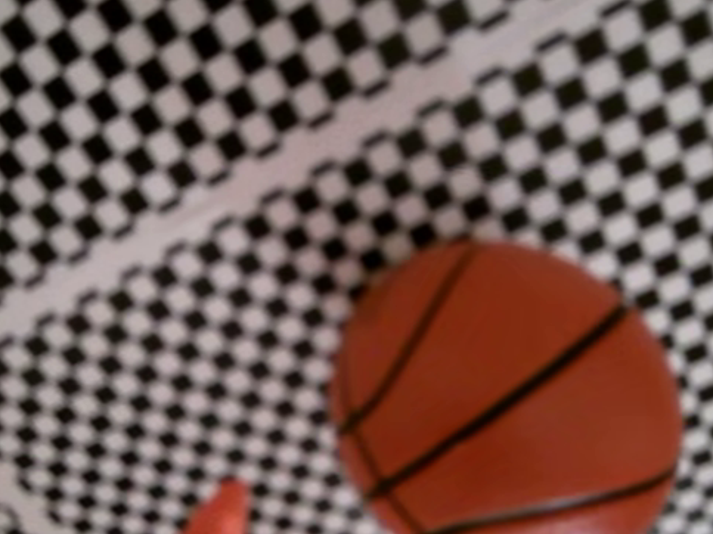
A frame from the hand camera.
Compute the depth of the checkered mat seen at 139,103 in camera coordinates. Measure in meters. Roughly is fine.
Maybe 0.11 meters.
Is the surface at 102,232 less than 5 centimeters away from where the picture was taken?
No
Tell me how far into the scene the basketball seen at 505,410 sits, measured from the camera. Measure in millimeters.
73 millimeters, roughly.
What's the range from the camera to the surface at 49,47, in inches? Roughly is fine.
Close to 4 inches.
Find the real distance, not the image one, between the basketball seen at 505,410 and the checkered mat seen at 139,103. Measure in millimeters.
Looks like 92 millimeters.
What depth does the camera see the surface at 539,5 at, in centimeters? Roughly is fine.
The camera is 10 centimeters from the surface at 539,5.
